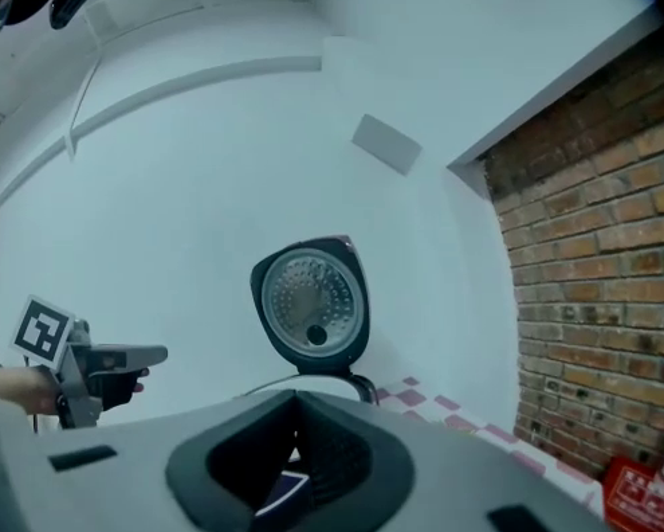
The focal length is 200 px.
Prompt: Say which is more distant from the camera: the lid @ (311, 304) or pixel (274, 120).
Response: pixel (274, 120)

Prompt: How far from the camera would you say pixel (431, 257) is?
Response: around 0.699 m

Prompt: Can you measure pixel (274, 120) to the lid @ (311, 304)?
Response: around 0.707 m

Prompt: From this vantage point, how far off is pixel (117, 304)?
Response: around 0.442 m

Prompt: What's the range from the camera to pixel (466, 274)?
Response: around 0.567 m

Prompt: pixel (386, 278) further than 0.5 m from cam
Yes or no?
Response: yes

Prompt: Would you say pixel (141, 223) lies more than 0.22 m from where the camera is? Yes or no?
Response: yes

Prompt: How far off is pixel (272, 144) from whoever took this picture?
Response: around 0.657 m

